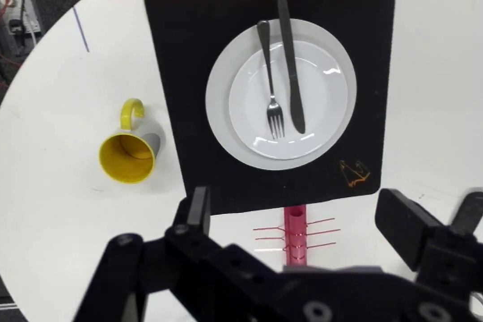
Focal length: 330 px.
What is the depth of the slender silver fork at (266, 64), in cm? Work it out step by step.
Actual span ≈ 17.9 cm
Edge pixels: (260, 21), (278, 137)
Span in the image = √((278 − 260)² + (137 − 21)²) = 117 px
Distance = focal length × actual span ÷ span in the image = 330 × 17.9 ÷ 117 = 50.5 cm
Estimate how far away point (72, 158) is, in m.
0.57
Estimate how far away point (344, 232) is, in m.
0.65
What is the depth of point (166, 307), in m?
0.72
